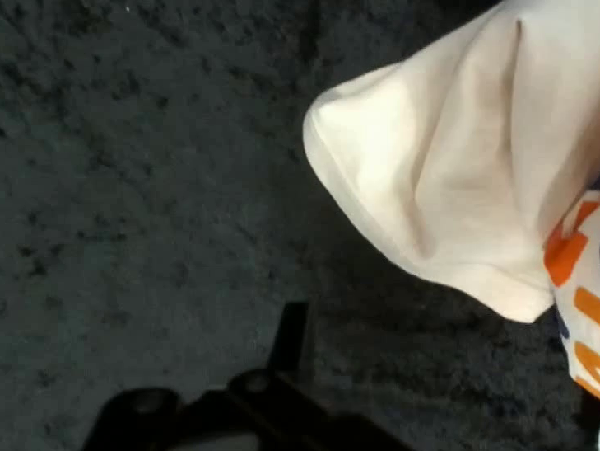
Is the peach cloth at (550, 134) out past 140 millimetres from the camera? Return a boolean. True
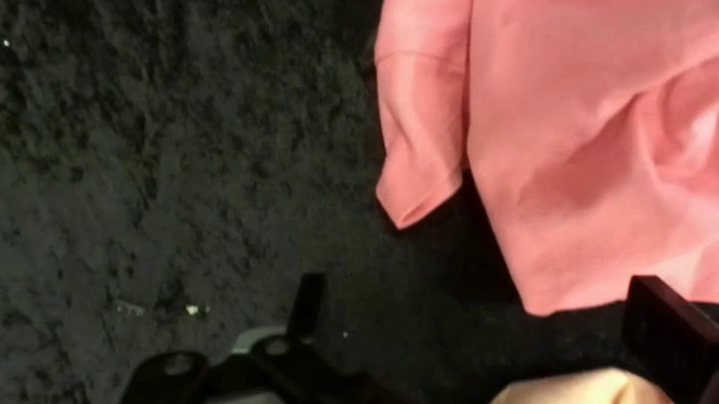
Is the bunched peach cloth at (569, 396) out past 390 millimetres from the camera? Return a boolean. False
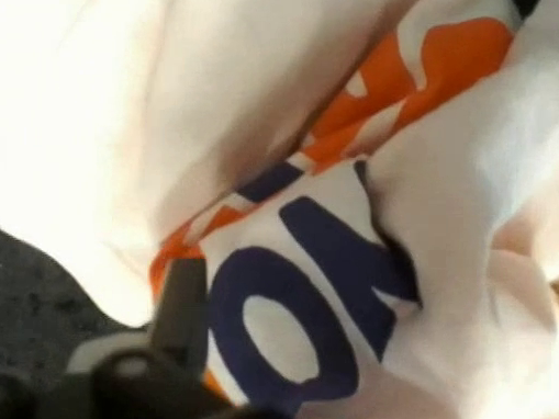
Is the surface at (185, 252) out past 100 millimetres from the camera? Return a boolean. True
